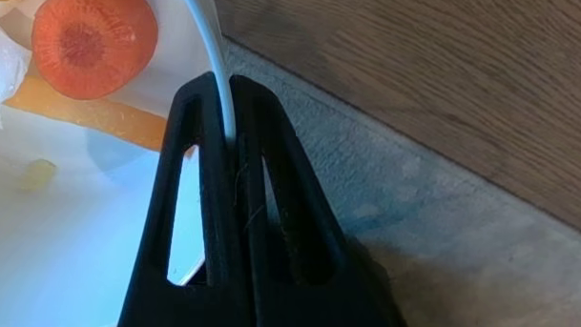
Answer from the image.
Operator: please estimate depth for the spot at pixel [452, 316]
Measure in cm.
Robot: 93.2
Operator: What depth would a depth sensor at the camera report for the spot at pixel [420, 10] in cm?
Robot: 54.8
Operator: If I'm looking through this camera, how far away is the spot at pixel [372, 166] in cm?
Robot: 69.4
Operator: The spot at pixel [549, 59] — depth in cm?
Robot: 59.1
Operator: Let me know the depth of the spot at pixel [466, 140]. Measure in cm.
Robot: 66.7
